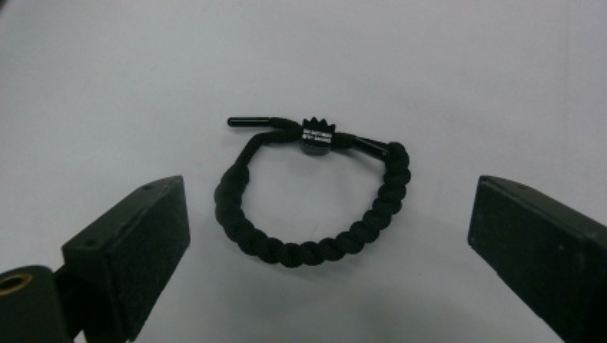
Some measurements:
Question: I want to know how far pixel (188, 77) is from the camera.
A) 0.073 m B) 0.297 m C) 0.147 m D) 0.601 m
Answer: C) 0.147 m

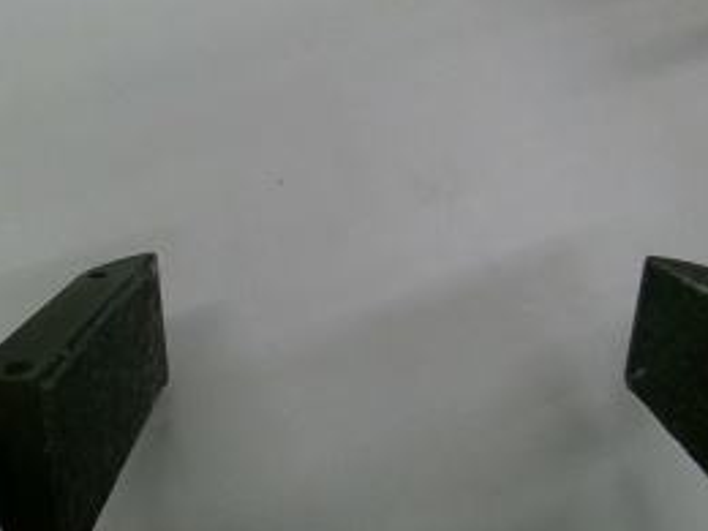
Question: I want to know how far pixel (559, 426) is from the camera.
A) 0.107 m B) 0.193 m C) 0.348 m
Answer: A) 0.107 m

